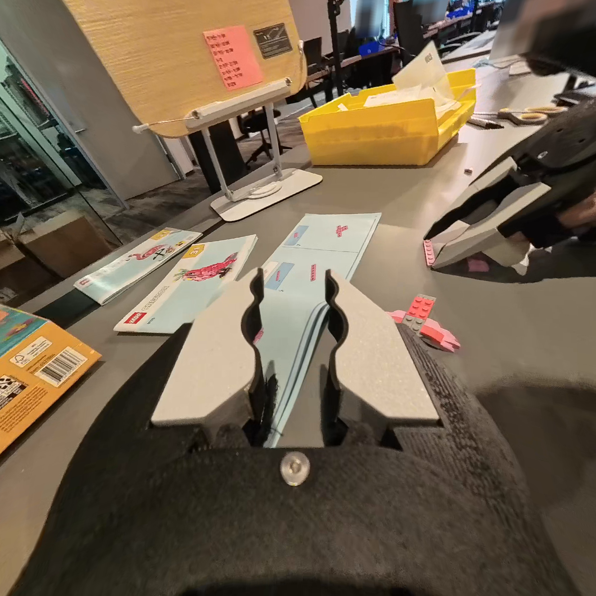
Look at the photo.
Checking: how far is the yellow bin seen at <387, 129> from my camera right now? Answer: ~17.8 inches
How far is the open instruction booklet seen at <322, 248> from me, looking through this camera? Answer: ~13.4 inches
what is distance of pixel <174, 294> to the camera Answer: ~13.4 inches
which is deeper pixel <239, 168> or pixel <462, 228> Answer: pixel <239, 168>
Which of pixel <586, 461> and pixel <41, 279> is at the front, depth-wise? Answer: pixel <586, 461>
